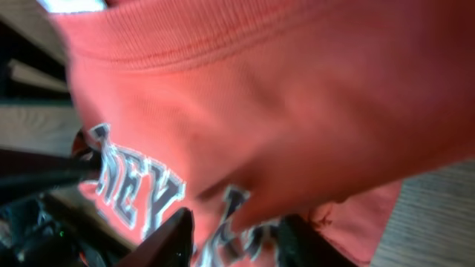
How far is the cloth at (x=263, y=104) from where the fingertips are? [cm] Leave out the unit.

4.7

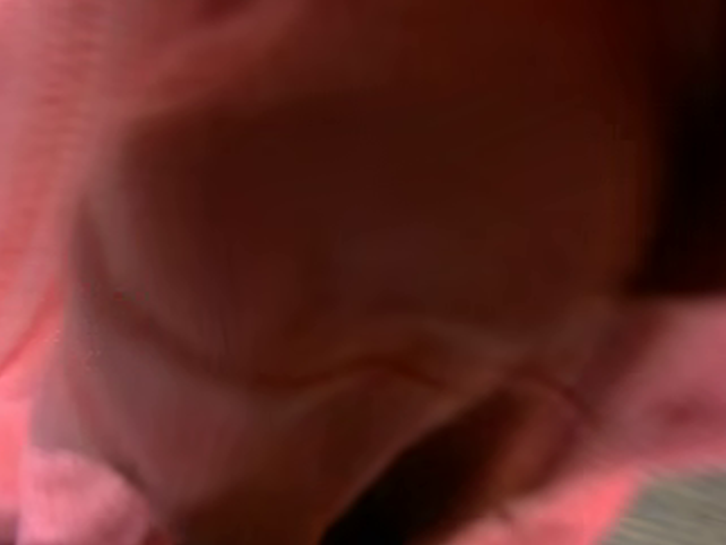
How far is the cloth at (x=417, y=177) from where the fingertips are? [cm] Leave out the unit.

4.4

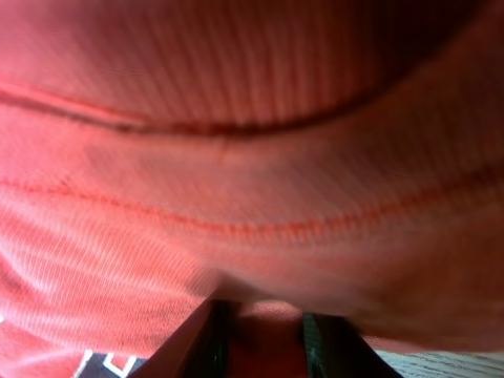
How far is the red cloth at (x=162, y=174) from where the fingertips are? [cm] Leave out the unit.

4.9

